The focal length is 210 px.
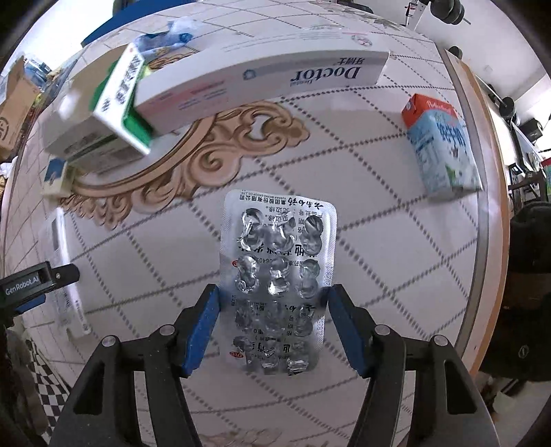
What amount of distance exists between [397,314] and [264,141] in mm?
180

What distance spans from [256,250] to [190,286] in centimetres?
7.7

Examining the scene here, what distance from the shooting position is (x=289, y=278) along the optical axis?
10.9 cm

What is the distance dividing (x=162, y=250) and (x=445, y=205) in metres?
0.25

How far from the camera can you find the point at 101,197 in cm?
16.5

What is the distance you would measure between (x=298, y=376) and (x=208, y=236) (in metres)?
0.13

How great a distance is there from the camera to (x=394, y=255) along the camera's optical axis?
0.486 ft

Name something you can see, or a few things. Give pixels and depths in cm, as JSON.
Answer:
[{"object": "blister pack", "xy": [277, 282], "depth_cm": 10.9}, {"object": "worktop", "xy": [379, 224], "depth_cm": 15.1}]

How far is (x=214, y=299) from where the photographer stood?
4.08 inches

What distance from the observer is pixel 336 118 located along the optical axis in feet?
0.53

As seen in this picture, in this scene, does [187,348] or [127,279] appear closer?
[187,348]

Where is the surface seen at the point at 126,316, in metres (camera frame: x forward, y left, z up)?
(0.151, 0.138, -0.078)

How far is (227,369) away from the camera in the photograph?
0.475 feet

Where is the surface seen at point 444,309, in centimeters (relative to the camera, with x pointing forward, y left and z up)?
(14.0, -15.8, -7.1)

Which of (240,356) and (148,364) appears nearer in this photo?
(148,364)

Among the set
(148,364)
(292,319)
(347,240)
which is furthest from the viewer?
(347,240)

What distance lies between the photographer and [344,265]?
149 millimetres

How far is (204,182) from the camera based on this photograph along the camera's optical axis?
16.0cm
